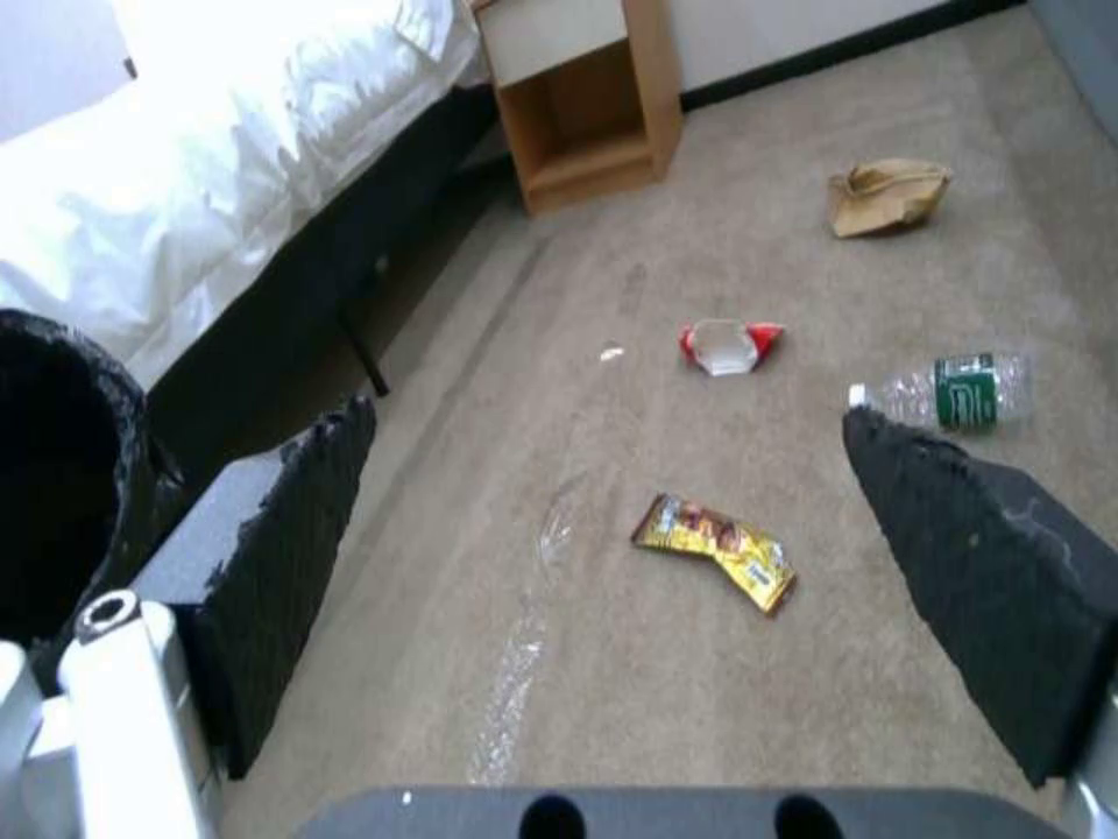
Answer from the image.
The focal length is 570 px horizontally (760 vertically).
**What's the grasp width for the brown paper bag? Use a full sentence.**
In reality, the brown paper bag is 4.0in wide.

